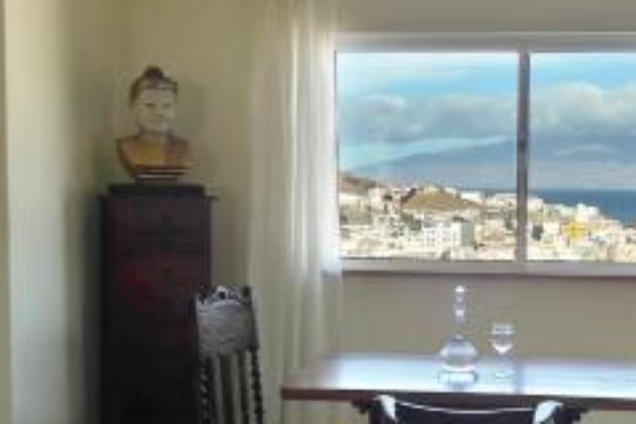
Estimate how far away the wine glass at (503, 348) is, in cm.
358.0
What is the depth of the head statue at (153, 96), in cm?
438.3
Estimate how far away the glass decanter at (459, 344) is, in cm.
351.8
